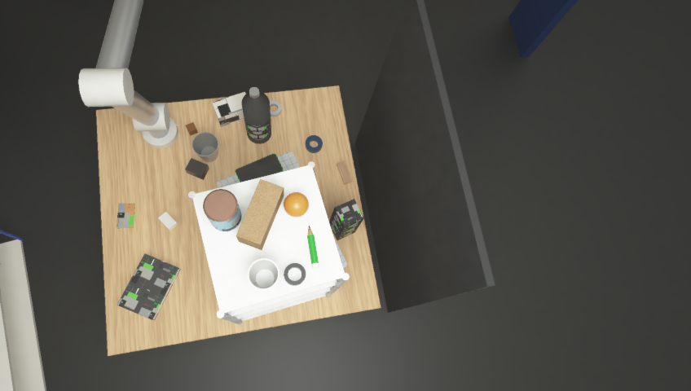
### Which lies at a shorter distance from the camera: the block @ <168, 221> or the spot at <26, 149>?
The block @ <168, 221>.

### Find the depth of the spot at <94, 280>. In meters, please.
Approximately 2.19 meters.

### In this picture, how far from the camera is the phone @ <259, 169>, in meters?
Approximately 1.74 meters.

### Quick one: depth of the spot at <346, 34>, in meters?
Approximately 2.69 meters.

